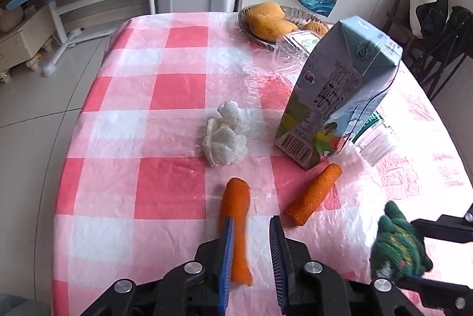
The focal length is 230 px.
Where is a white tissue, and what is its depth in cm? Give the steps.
Location: (224, 143)
Opposite edges: (206, 131), (246, 137)
Size in the image = √((246 − 206)² + (137 − 131)²) = 40 px
Actual size ≈ 3.5 cm
Distance = focal length × actual size ÷ size in the image = 230 × 3.5 ÷ 40 = 20.1 cm
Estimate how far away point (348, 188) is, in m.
0.193
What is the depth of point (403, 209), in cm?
18.9
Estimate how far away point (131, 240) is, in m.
0.145
